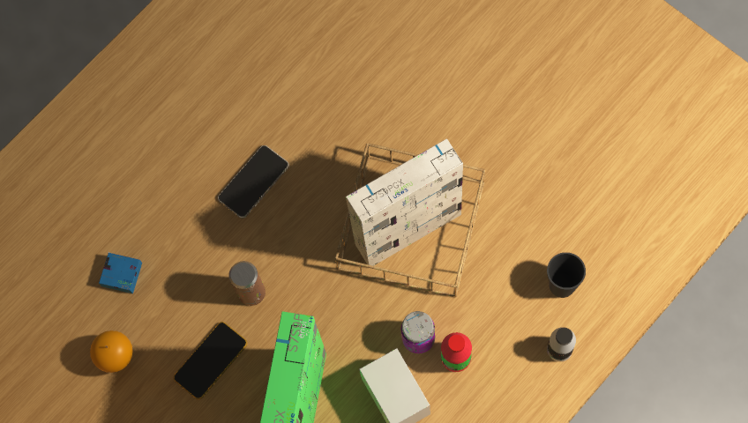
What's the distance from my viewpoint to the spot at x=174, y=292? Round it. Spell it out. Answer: Nine feet.
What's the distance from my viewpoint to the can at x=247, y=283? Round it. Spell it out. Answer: Nine feet.
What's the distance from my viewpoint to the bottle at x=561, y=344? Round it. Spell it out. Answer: Nine feet.
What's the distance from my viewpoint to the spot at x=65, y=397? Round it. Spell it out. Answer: Nine feet.
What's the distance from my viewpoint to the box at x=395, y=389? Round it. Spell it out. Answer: Nine feet.
